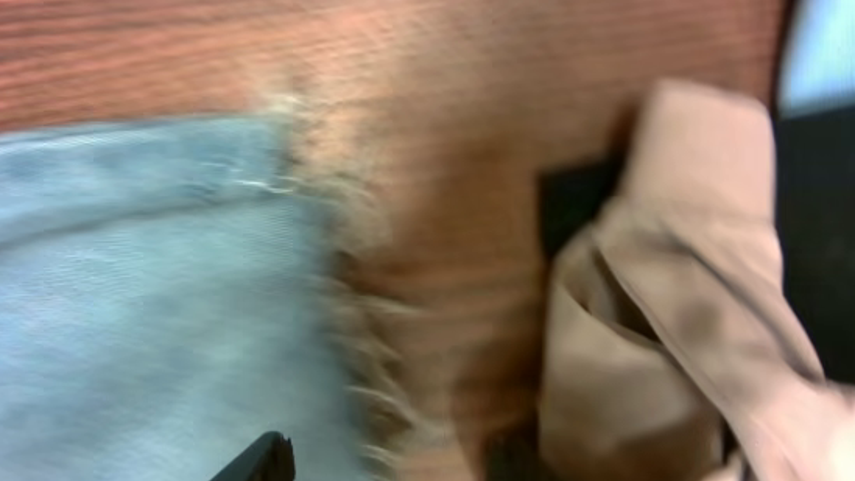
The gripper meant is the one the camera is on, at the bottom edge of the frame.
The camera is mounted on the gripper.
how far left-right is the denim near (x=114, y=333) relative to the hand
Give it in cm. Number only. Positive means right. -8.9
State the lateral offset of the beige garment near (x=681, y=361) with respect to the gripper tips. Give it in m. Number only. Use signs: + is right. 0.065
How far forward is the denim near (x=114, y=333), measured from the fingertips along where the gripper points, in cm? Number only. 6.7
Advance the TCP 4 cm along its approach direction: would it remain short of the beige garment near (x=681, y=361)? no
